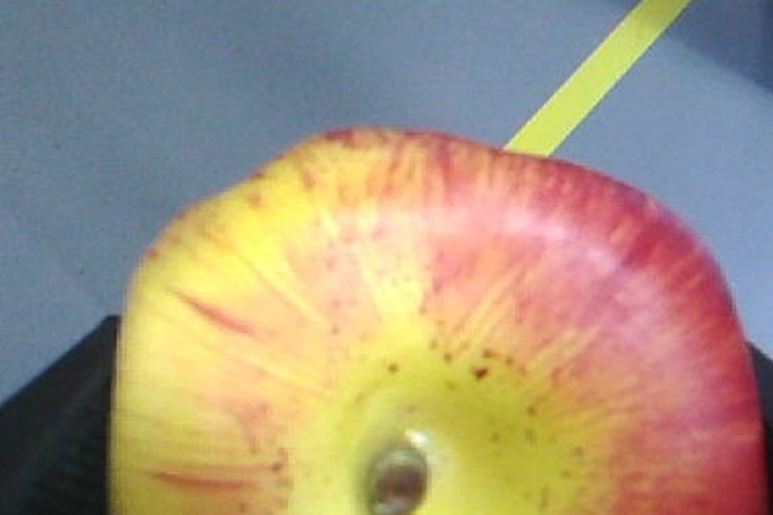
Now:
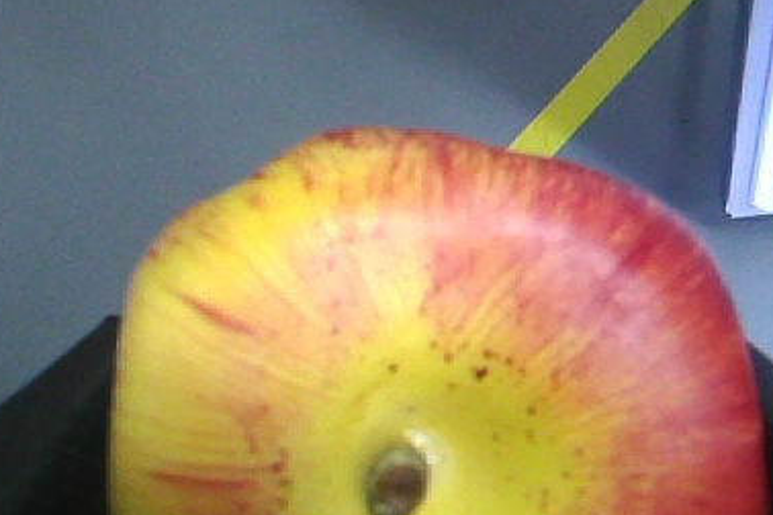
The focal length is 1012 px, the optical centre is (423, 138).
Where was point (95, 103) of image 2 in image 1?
[197, 12]
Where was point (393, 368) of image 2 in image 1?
moved
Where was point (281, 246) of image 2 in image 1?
moved
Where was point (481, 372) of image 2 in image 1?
moved
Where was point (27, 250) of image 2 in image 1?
[142, 145]
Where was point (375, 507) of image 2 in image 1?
moved
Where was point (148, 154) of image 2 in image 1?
[253, 57]
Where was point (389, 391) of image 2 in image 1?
moved
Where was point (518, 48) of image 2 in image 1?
out of view
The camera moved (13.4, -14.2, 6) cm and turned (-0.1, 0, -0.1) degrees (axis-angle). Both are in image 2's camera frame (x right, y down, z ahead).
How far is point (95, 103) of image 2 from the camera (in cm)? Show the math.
In image 1: (197, 12)
Lens distortion: small
Without the rotation = (197, 12) rotated by (0.1, 0, 0.1) degrees = (197, 10)
Shift in x = 197 − 95 = 102 px
Pixels from centre = 197 − 423 = -226 px
Depth = (focal length × move right − pixels from centre × move ahead) / shift = (1012 × 13.4 − (-226) × 6) / 102 = (13560.8 − (-1356)) / 102 = 14916.8 / 102 = 146.2 cm
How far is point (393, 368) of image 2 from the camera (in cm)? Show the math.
In image 1: it moved, so can't triangulate
Estimated depth ≈ 9.2 cm
